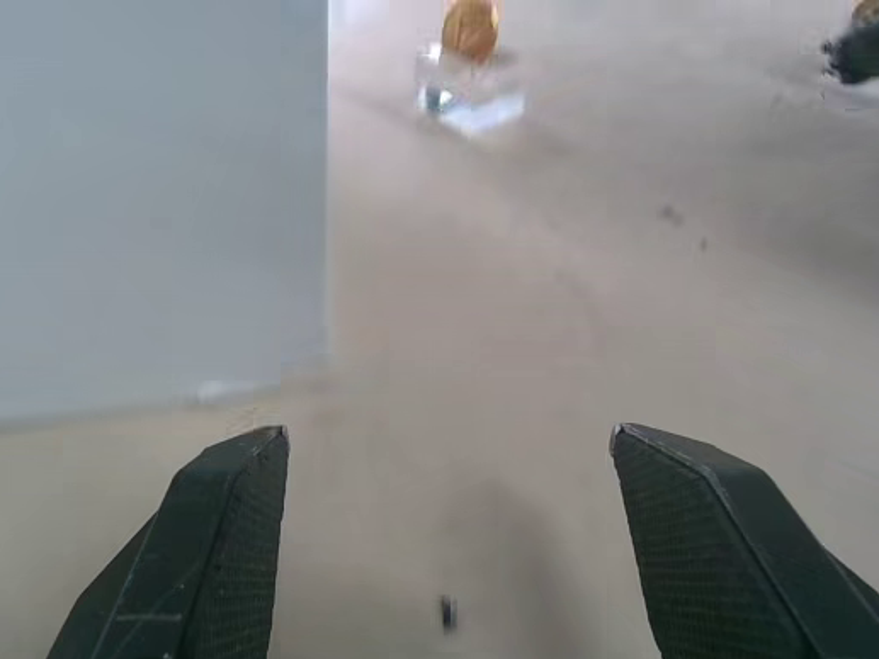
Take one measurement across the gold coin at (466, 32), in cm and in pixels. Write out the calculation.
True span ≈ 1.9 cm
Endpoints: (442, 32), (497, 32)
Span in pixels = 497 - 442 = 55 px
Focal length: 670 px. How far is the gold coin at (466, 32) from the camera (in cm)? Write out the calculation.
Depth = focal length × true span / span in pixels = 670 × 1.9 / 55 = 23.1 cm
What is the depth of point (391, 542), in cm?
11.0
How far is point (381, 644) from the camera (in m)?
0.097
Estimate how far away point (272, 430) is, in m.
0.117
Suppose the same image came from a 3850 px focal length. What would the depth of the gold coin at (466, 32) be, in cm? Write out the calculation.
Depth = focal length × true span / span in pixels = 3850 × 1.9 / 55 = 133.0 cm
